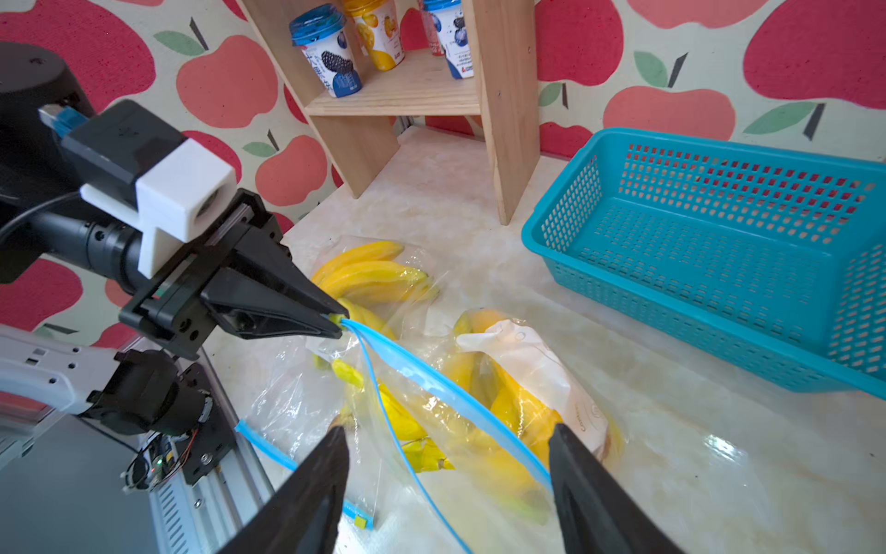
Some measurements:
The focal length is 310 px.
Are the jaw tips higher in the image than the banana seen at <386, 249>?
No.
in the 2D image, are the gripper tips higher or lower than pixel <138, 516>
In the 2D image, the gripper tips appear higher than pixel <138, 516>.
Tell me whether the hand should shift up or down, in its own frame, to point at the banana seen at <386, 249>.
It's down.
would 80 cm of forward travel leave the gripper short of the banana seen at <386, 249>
no
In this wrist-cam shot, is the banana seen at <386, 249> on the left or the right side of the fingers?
I'm going with left.
